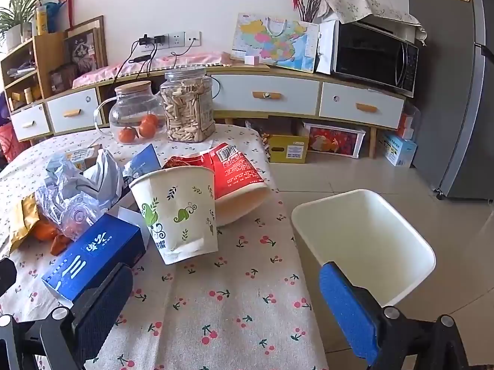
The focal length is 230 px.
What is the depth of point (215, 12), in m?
0.898
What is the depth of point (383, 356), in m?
0.045
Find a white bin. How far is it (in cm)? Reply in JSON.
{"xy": [366, 242], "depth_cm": 44.6}
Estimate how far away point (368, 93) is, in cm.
84.6
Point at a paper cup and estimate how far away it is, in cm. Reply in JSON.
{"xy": [179, 216], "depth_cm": 19.5}
